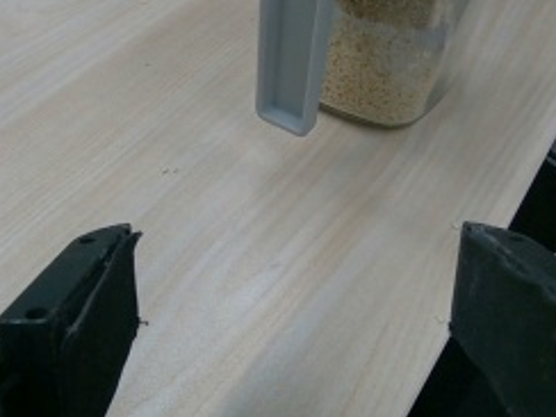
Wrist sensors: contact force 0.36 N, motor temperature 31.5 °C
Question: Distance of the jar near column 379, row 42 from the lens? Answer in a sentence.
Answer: It's about 17.7 centimeters away.

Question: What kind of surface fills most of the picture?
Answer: A light wood-grain tabletop

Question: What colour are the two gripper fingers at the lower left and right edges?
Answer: Black

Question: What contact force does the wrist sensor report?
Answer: 0.36 N

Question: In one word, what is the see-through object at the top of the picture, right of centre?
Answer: Container

